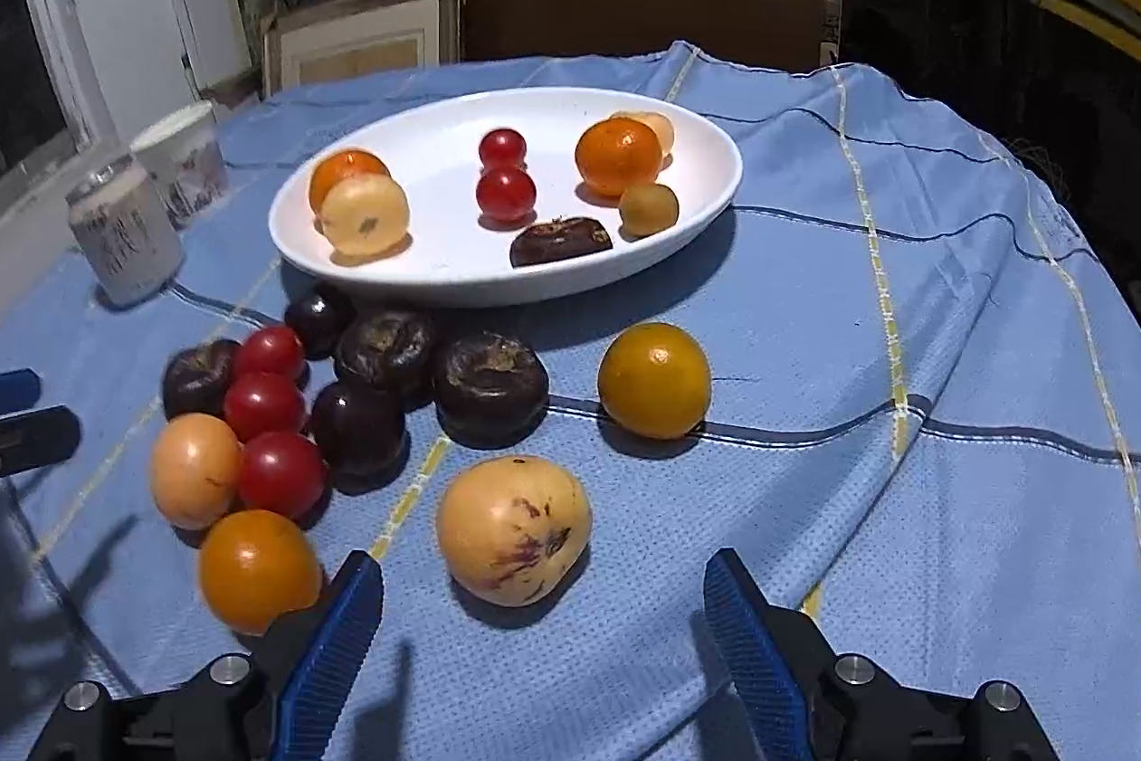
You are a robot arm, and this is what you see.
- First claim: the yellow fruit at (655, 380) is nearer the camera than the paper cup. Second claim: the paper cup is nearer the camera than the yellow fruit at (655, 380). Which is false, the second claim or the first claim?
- the second claim
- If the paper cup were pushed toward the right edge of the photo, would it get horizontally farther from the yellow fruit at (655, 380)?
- no
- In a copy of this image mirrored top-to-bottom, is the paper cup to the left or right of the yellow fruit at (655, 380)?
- left
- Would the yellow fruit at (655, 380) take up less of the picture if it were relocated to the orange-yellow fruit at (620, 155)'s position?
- yes
